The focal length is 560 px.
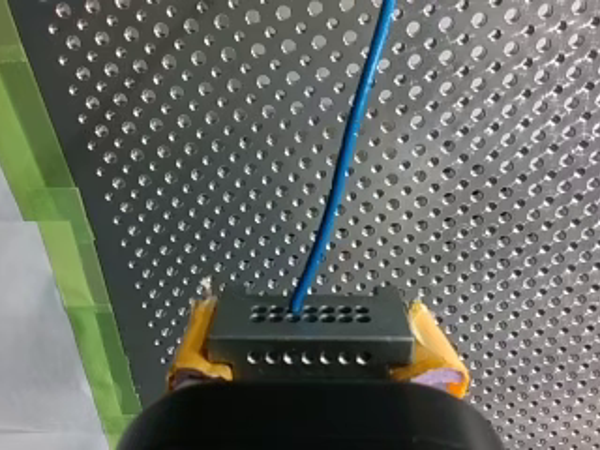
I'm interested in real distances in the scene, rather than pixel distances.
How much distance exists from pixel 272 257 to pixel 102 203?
0.447 feet

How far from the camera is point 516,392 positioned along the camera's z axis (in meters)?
0.50

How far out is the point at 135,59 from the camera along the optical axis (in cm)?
37.9

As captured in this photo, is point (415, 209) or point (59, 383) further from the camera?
point (59, 383)

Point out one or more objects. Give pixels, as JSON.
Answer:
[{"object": "dark connector", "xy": [312, 340]}, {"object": "blue cable", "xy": [344, 169]}]

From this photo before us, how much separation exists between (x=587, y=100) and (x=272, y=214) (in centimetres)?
22.9

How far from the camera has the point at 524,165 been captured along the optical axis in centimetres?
39.9

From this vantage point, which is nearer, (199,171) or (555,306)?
(199,171)

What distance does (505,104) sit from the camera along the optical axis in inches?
14.95

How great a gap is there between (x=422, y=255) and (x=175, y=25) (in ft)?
0.80

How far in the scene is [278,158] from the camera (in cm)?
40.6

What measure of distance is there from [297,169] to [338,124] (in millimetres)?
44

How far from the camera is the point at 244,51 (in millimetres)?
373

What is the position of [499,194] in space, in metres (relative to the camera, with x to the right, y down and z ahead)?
(0.145, -0.022, 0.410)

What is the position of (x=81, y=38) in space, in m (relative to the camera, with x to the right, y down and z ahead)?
(-0.143, -0.122, 0.375)

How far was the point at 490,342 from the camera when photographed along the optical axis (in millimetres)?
473

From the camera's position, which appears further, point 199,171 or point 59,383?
point 59,383

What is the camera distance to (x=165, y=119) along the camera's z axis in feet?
1.30
